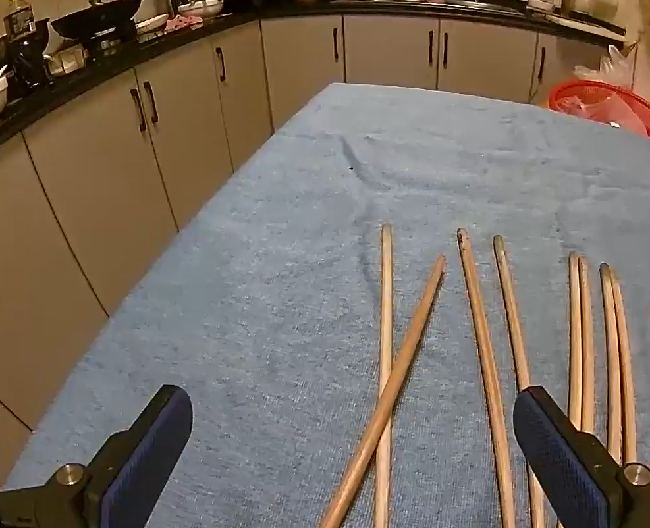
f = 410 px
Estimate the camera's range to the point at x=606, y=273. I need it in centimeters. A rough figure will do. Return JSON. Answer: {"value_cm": 25}
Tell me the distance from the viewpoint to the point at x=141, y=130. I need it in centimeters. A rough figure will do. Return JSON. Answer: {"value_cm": 99}
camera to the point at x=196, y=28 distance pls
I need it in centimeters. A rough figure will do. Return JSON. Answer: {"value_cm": 109}
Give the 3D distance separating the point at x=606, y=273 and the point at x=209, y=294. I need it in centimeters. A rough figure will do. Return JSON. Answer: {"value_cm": 29}
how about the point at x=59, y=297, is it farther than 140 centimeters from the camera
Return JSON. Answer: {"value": false}
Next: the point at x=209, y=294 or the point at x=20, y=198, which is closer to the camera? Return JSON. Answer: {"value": "point at x=209, y=294"}
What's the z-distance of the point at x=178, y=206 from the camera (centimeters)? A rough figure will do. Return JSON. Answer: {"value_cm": 124}
